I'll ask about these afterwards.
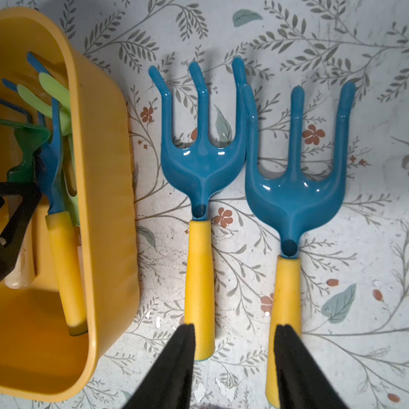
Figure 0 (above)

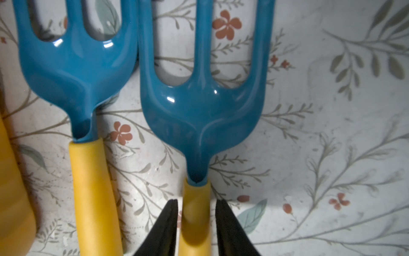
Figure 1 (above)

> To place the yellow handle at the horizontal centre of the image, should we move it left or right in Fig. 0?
right
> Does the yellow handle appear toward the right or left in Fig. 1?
left
